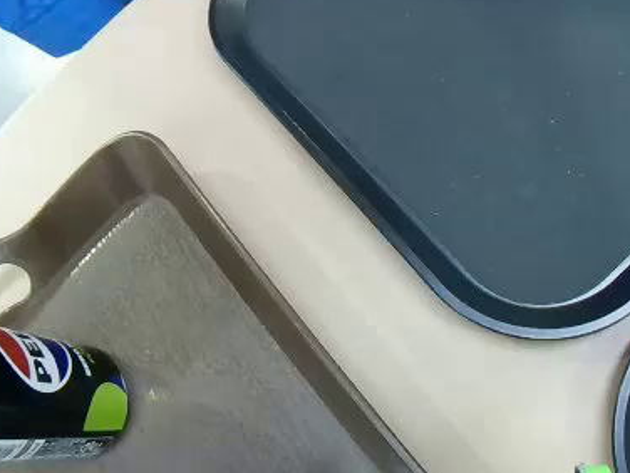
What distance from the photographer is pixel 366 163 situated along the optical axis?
0.263 m

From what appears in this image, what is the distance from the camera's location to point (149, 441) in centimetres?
25.8

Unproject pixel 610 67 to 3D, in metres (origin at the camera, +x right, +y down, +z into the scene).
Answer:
(0.130, -0.079, 0.245)

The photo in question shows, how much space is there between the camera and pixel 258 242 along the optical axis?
269mm

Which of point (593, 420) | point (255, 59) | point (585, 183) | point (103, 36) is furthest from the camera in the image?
point (103, 36)

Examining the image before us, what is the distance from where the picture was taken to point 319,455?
0.237 meters

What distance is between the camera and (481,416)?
0.742 ft

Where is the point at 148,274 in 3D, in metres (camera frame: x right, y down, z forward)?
(-0.078, 0.016, 0.278)

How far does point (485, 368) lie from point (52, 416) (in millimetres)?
170

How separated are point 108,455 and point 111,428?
21 millimetres

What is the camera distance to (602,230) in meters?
0.230

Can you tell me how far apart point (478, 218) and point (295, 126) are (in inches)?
3.59

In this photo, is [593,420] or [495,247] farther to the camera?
[495,247]

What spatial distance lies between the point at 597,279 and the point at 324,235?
0.381ft

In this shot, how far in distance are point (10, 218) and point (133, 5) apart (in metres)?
0.138

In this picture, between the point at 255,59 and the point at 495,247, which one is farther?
the point at 255,59

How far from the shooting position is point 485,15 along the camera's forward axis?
0.267 meters

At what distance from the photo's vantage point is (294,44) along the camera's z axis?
0.289 meters

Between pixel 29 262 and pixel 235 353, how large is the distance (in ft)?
0.407

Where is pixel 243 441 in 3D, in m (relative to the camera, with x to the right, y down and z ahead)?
(-0.031, 0.086, 0.246)

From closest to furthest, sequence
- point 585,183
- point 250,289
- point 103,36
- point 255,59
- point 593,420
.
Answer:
point 593,420
point 585,183
point 250,289
point 255,59
point 103,36

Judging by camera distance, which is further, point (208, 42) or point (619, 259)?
point (208, 42)

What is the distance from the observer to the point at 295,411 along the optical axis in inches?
9.60
